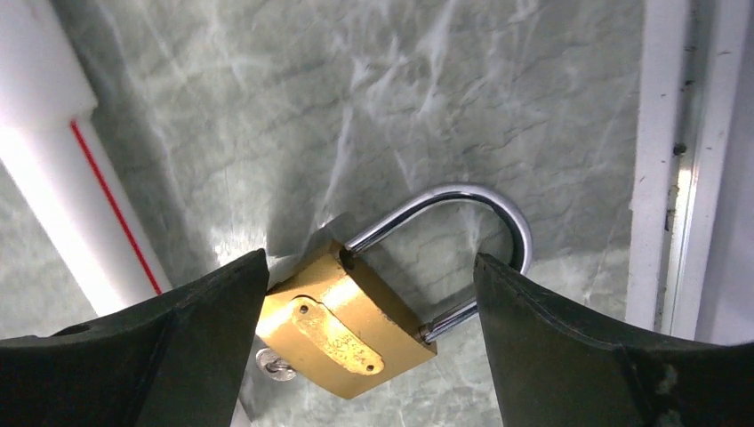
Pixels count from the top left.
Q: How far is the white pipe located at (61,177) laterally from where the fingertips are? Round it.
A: Something like 0.09 metres to the left.
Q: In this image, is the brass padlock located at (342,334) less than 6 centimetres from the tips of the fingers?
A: Yep
